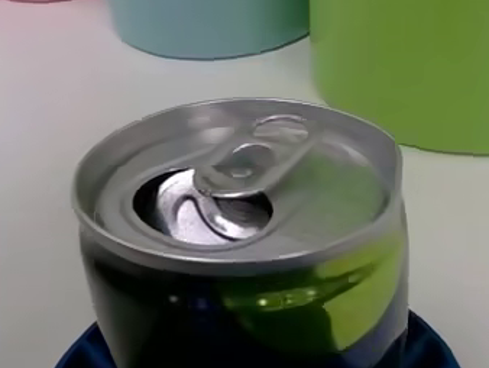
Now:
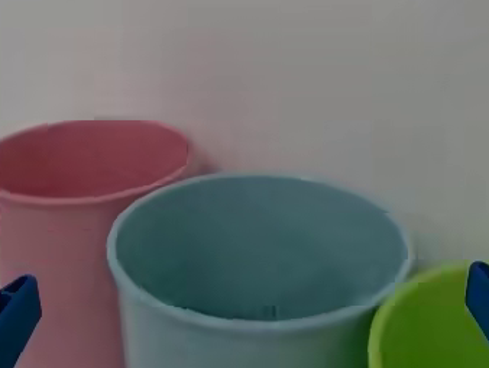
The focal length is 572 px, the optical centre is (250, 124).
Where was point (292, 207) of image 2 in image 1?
out of view
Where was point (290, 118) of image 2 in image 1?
out of view
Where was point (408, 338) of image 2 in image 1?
out of view
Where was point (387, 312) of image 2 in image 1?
out of view
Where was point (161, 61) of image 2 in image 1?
out of view
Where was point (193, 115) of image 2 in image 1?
out of view
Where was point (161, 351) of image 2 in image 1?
out of view
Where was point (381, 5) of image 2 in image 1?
out of view
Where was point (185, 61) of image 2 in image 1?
out of view
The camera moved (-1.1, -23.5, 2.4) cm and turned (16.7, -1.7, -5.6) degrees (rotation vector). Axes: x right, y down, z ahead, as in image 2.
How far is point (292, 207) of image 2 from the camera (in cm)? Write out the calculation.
Match in image 1: out of view, so can't triangulate
Estimated depth ~ 38.6 cm
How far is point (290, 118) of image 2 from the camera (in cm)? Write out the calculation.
Match in image 1: out of view, so can't triangulate
Estimated depth ~ 40.4 cm
